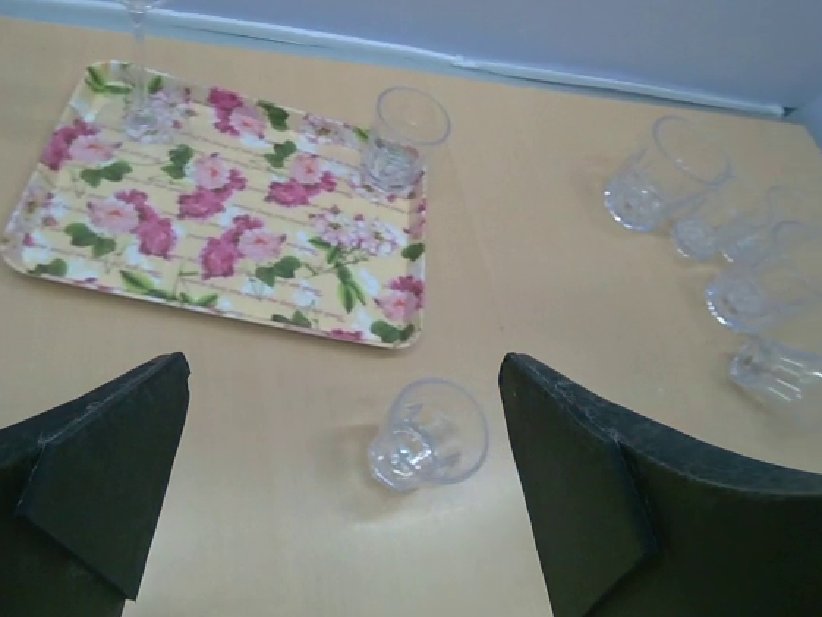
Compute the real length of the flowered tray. Around 0.30m
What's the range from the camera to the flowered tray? Around 0.45m
